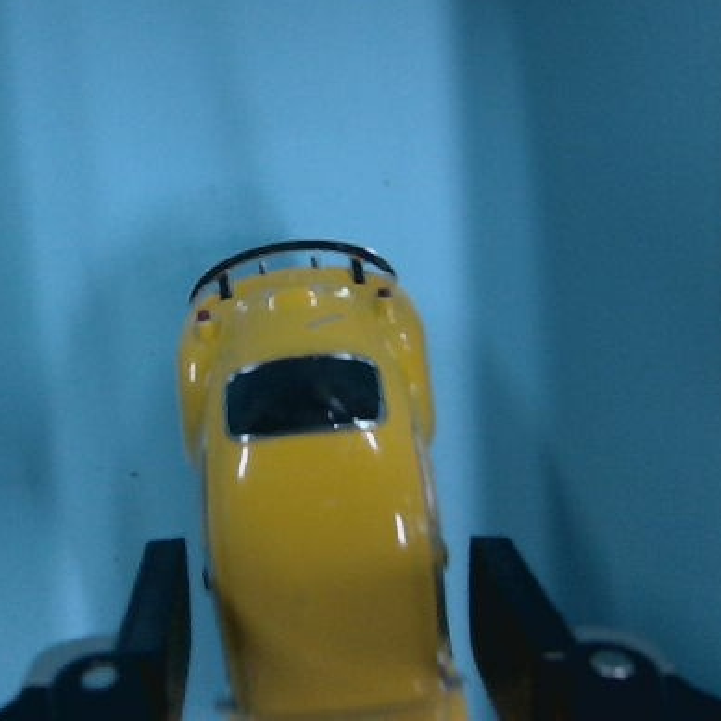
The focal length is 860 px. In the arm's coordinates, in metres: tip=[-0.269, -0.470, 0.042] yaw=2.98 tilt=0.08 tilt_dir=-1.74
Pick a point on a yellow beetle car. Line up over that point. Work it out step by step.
Yellow beetle car: at (306, 395)
Spot straight below the gripper: (326, 586)
Gap right in the image ≈ -0.003 m
Gap up in the image ≈ 0.039 m
Image right, in the arm's axes = (cos(yaw), sin(yaw)) = (cos(2.98), sin(2.98)) = (-0.987, 0.161)
Image up, in the arm's axes = (-sin(yaw), cos(yaw)) = (-0.161, -0.987)
Move = gap right * image right + gap up * image up = -0.003 * (-0.987, 0.161) + 0.039 * (-0.161, -0.987) = (-0.003, -0.039) m
Goal = tip + move = (-0.269, -0.470) + (-0.003, -0.039) = (-0.272, -0.509) m
Distance to move = sqrt((-0.003)^2 + (-0.039)^2) = 0.039 m
Lined up already (within 0.02 m)? 0.039 >= 0.02, so no
